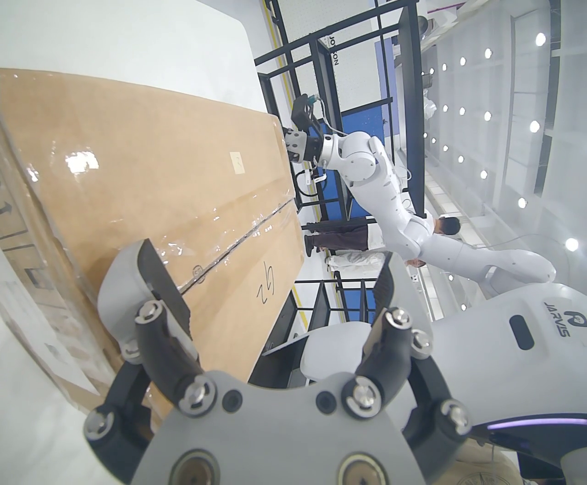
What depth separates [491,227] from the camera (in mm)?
4010

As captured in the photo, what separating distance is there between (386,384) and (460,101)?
6681 millimetres

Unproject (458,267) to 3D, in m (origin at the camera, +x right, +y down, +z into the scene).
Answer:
(0.484, 0.056, 0.578)

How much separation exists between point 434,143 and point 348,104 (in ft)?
13.19

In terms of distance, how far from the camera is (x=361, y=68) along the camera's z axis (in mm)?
2361

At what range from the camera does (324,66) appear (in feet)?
3.04

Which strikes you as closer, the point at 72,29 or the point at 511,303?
the point at 72,29

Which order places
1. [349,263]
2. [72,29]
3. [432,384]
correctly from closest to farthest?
[432,384] < [72,29] < [349,263]

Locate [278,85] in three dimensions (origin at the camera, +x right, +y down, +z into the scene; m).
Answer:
(-0.027, -1.808, 2.416)

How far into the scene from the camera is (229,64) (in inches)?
19.58

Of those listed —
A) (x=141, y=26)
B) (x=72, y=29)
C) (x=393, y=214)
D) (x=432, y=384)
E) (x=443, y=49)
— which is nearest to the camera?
(x=432, y=384)

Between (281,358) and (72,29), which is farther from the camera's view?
(281,358)

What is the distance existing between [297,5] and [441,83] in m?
4.29

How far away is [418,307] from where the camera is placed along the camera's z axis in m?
0.09

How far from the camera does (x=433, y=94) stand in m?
4.74

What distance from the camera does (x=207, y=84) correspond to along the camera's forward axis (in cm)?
42.3

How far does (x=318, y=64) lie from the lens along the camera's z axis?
794mm

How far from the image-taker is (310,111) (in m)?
0.42

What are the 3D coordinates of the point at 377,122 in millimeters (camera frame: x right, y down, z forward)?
(1180, -1509, 2619)

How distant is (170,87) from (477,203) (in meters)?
5.97

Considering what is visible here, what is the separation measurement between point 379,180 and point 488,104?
5.73 meters

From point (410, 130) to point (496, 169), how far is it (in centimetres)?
485.6

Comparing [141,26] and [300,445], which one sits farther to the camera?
[141,26]
